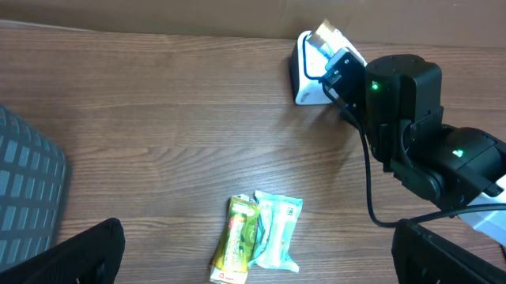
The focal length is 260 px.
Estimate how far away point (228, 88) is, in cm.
52.5
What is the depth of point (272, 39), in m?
0.574
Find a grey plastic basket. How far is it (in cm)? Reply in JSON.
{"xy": [34, 162], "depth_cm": 32.8}
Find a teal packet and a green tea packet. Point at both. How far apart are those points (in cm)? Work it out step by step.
Teal packet: pixel (280, 207), depth ≈ 44.5 cm
Green tea packet: pixel (234, 252), depth ≈ 39.2 cm
Gap across the image ≈ 9.3 cm
Depth gap = 44.5 − 39.2 = 5.3 cm
Total distance = √(gap across the image² + depth gap²) = √(9.3² + 5.3²) = 10.7 cm
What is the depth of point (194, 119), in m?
0.497
